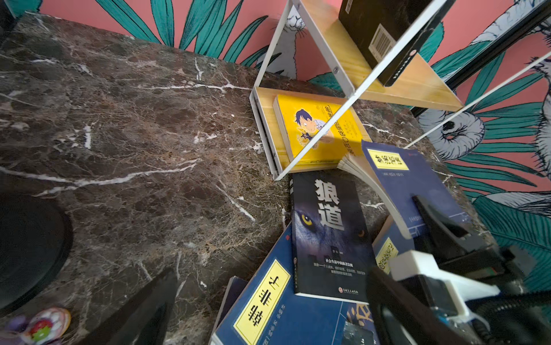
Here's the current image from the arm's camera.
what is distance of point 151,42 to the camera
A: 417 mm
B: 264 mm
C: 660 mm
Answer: A
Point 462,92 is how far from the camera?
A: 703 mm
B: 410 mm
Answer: A
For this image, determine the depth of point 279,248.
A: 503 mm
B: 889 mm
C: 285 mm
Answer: C
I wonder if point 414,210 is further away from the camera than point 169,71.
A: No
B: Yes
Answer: A
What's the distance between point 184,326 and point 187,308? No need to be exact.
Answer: 16 mm.
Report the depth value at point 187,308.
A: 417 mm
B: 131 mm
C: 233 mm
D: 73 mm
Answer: C
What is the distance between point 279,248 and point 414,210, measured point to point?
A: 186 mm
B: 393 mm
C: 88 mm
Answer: A
